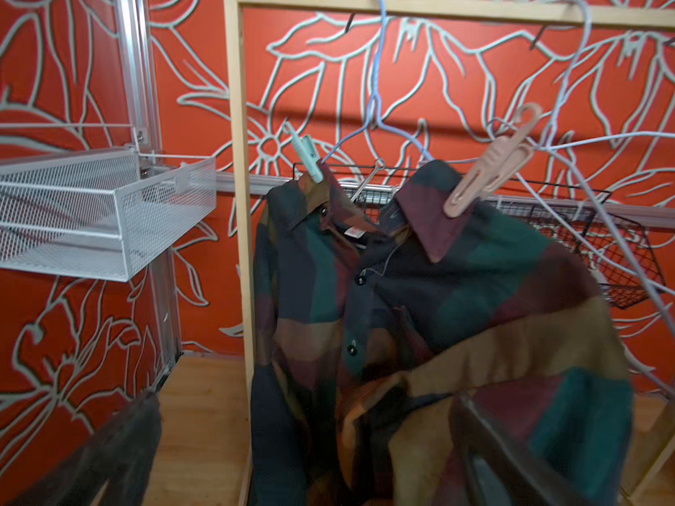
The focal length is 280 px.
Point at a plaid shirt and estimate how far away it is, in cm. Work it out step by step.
Location: (421, 306)
Endpoints: (257, 335), (615, 331)
Span in pixels = √((615 - 257)² + (335 - 331)²) = 358 px
Real span ≈ 34.7 cm
Distance from the camera = focal length × real span / span in pixels = 280 × 34.7 / 358 = 27.1 cm
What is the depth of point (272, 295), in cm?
39.8
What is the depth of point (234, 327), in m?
0.673
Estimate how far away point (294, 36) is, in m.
0.465
